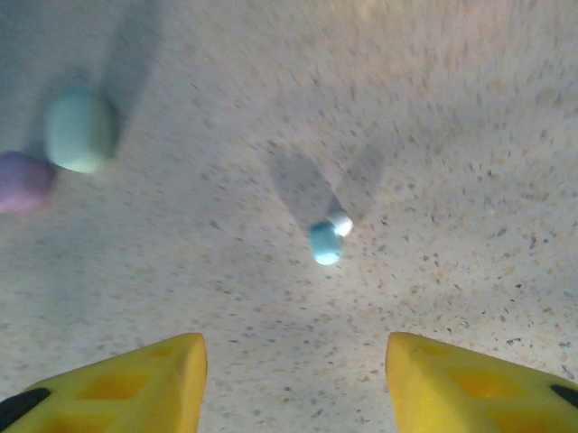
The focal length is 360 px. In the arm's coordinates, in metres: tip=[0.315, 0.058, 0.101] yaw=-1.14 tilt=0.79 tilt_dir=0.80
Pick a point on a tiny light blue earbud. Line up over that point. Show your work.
Tiny light blue earbud: at (325, 243)
Where the gripper would land: (356, 334)
Error right in the image ≈ -0.010 m
Error up in the image ≈ 0.043 m
Image right, in the arm's axes = (cos(yaw), sin(yaw)) = (cos(-1.14), sin(-1.14)) = (0.418, -0.909)
Image up, in the arm's axes = (-sin(yaw), cos(yaw)) = (0.909, 0.418)
Move = error right × image right + error up × image up = -0.010 × (0.418, -0.909) + 0.043 × (0.909, 0.418) = (0.035, 0.027) m
Target = tip + move = (0.315, 0.058) + (0.035, 0.027) = (0.350, 0.085) m
Length of the move = √(0.035² + 0.027²) = 0.044 m
Lined up before moving (within 0.02 m)? 0.044 ≥ 0.02, so no
